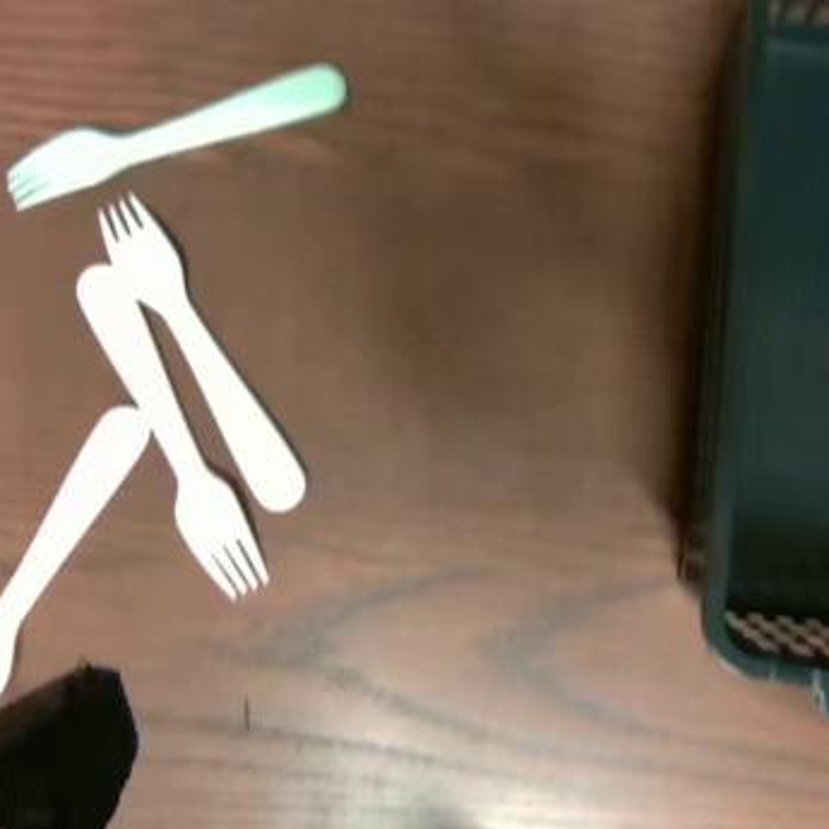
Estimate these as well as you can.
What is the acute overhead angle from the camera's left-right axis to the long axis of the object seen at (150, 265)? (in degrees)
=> 58
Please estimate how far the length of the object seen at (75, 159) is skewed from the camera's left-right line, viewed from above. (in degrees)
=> 18
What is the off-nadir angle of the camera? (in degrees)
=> 8
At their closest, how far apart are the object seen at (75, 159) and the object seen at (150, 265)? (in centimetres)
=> 1.0
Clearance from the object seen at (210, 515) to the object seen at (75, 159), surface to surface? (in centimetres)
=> 3.6
